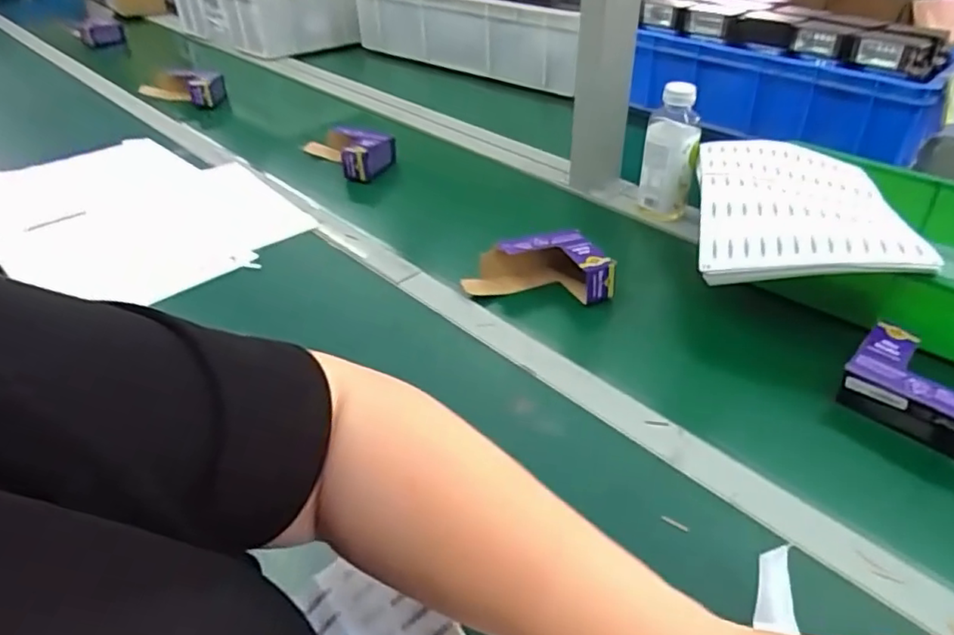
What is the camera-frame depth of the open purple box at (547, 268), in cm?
70.6
